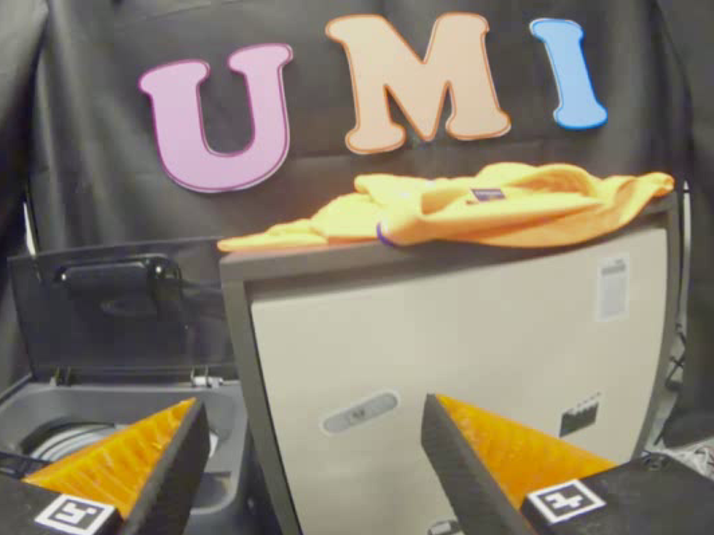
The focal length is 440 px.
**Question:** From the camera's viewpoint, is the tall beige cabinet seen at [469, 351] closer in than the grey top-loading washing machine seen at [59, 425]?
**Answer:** Yep

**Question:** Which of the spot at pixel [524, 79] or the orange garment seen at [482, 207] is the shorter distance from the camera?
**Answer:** The orange garment seen at [482, 207]

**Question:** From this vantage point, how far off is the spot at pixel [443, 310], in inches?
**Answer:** 11.5 inches

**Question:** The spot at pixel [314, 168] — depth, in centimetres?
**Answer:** 77.3 centimetres

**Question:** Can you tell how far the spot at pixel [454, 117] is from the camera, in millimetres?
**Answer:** 766 millimetres

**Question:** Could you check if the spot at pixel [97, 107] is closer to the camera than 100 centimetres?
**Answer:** Yep

